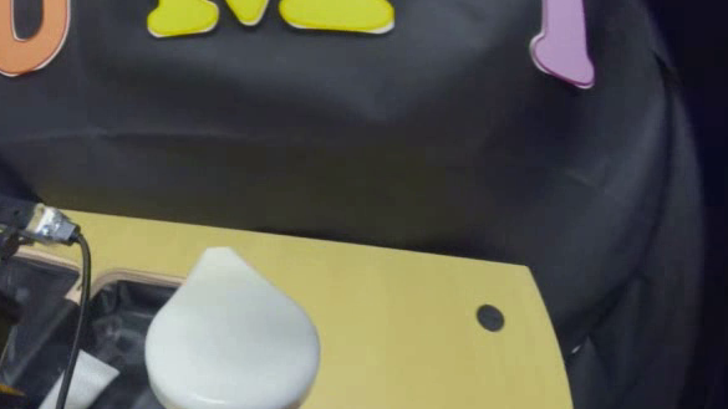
- how far is it the point at (x=174, y=9) to the point at (x=260, y=72)
Answer in centimetres. A rough figure will do. Reply in plain English.
- A straight line from the point at (x=174, y=9) to the point at (x=260, y=72) would be 17 cm long.
- How far from the camera would you say the point at (x=260, y=72) is (centimetres)? A rough figure will do. Reply in plain English.
- From the lens, the point at (x=260, y=72) is about 57 cm away.
- distance from camera to the point at (x=174, y=9) (centimetres)? A rough figure will do. Reply in plain English.
- From where the picture was taken, the point at (x=174, y=9) is about 50 cm away.
- Between the point at (x=176, y=331) and the point at (x=269, y=61), how much farther out is the latter (centimetres)? A rough figure will do. Reply in plain English.
- How much farther the point at (x=269, y=61) is than the point at (x=176, y=331) from the camera: 49 cm.
- Is it the point at (x=97, y=321) or the point at (x=207, y=199) that's closer to the camera? Reply in plain English.
- Of the point at (x=207, y=199) and the point at (x=97, y=321), the one nearer the lens is the point at (x=97, y=321).
- what is distance of the point at (x=431, y=65) to the camera
Answer in centimetres. A rough figure will do. Reply in plain English.
- The distance from the camera to the point at (x=431, y=65) comes out to 58 cm.
- How much is the distance from the point at (x=97, y=321) to the point at (x=207, y=199) (centimetres)? A rough figure will do. Reply in plain English.
- The 3D distance between the point at (x=97, y=321) and the point at (x=207, y=199) comes to 32 cm.
